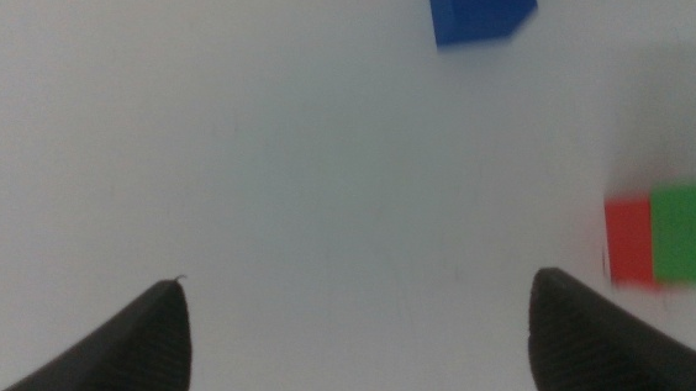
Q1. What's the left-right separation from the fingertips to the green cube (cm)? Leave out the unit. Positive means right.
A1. 17

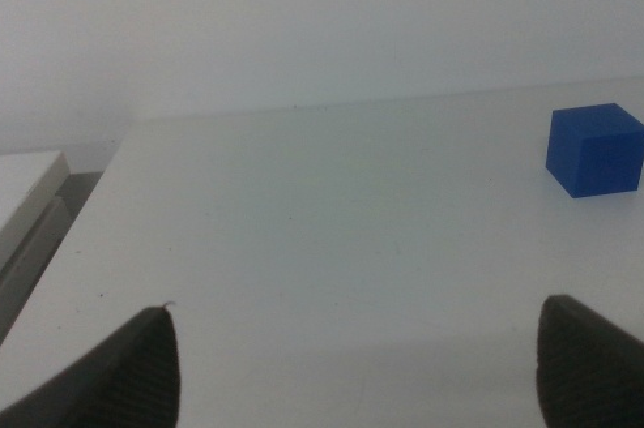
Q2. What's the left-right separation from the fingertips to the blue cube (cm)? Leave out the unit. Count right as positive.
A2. 18

